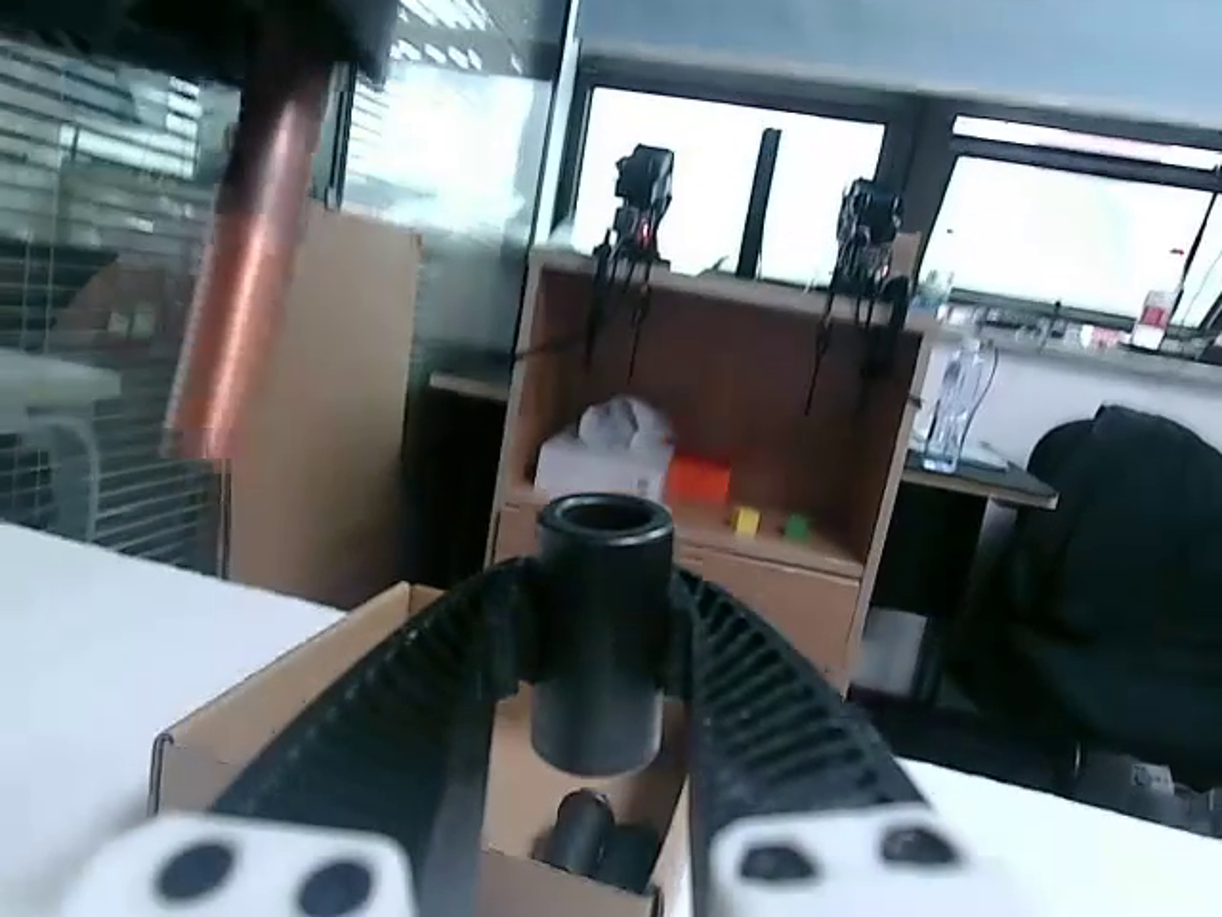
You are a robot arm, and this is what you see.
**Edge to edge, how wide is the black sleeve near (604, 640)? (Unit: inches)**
around 0.7 in

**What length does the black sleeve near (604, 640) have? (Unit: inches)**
around 1.7 in

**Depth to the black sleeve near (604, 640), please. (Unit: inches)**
around 5.0 in

